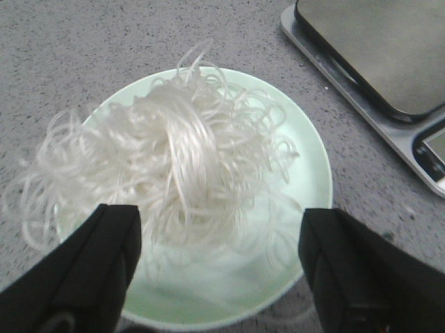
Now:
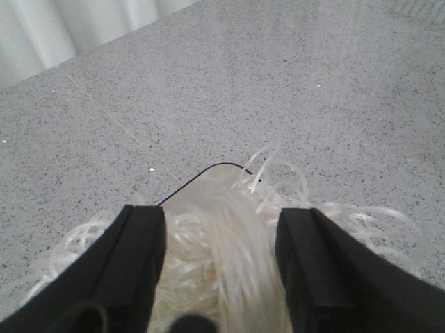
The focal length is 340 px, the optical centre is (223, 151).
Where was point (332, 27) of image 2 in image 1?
out of view
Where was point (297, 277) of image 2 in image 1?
on the gripper
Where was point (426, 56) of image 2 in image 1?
out of view
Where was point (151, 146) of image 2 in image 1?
out of view
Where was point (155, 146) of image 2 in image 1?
out of view
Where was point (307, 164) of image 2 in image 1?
out of view
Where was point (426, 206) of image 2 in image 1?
out of view
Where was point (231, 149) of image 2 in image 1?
out of view
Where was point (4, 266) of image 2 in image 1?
[216, 8]
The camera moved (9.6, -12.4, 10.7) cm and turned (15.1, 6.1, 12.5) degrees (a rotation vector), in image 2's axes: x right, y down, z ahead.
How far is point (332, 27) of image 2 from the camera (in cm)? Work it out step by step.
Same point in image 1: out of view, so can't triangulate
Depth ≈ 45.4 cm
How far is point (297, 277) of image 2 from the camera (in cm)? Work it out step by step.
Same point in image 1: it moves with the camera, so can't triangulate
Depth ≈ 8.9 cm
